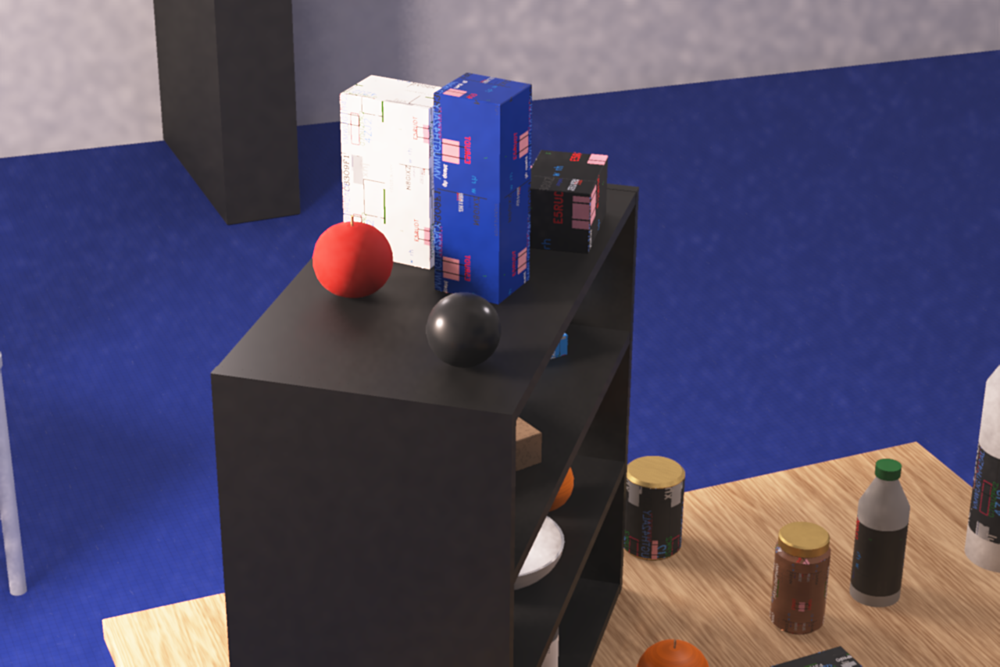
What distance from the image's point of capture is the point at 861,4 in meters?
5.892

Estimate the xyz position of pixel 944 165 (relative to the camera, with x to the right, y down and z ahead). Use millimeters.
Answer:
(1171, -441, 5251)

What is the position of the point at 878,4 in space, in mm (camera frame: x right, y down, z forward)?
(1122, -976, 5911)

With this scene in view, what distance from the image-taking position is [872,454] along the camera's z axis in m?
2.681

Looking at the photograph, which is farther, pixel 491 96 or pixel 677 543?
pixel 677 543

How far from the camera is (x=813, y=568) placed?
88.97 inches

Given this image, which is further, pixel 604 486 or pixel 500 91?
pixel 604 486

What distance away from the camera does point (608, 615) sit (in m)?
2.318

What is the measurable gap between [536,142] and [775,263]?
3.127 feet

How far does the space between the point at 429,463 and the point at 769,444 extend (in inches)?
88.75

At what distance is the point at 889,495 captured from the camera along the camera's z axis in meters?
2.302

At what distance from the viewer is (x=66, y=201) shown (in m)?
4.992

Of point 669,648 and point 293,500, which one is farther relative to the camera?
point 669,648

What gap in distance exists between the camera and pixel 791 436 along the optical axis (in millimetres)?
3944

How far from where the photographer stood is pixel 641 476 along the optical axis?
2408 mm

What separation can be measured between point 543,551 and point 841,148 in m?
3.454

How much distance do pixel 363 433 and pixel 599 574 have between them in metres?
0.698
